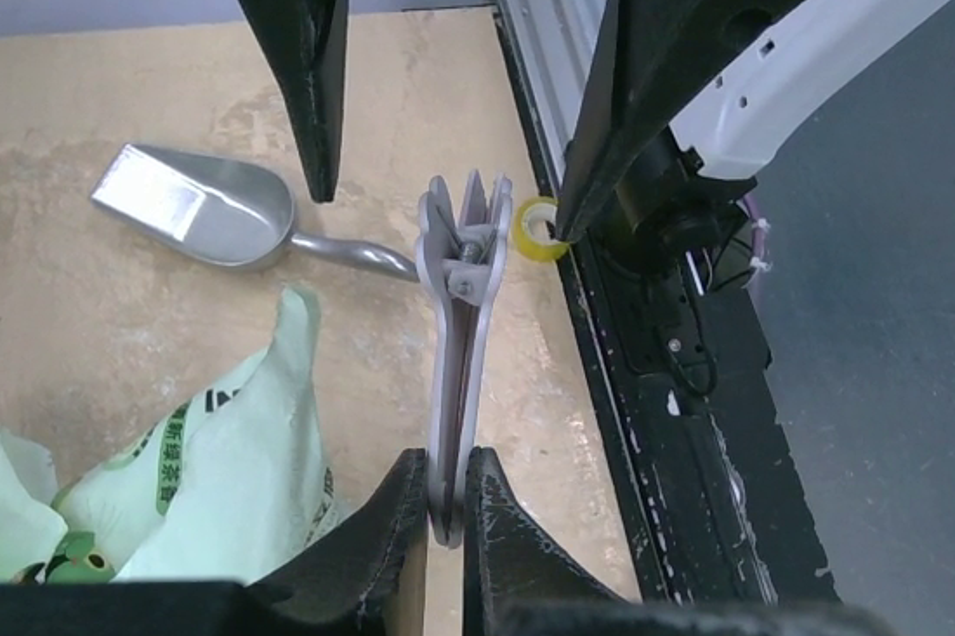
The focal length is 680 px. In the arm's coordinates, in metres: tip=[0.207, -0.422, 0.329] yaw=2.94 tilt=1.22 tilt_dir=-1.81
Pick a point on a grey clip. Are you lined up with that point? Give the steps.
Grey clip: at (454, 346)
Spot straight below the gripper: (428, 569)
Offset right in the image ≈ 0.000 m
Offset up in the image ≈ 0.033 m
Image right, in the arm's axes = (cos(yaw), sin(yaw)) = (cos(2.94), sin(2.94)) = (-0.980, 0.200)
Image up, in the arm's axes = (-sin(yaw), cos(yaw)) = (-0.200, -0.980)
Move = offset right × image right + offset up × image up = 0.000 × (-0.980, 0.200) + 0.033 × (-0.200, -0.980) = (-0.007, -0.032) m
Target = tip + move = (0.207, -0.422) + (-0.007, -0.032) = (0.200, -0.454) m
Length of the move = √((-0.007)² + (-0.032)²) = 0.033 m
Lined up (within 0.02 m)? 0.033 ≥ 0.02, so no
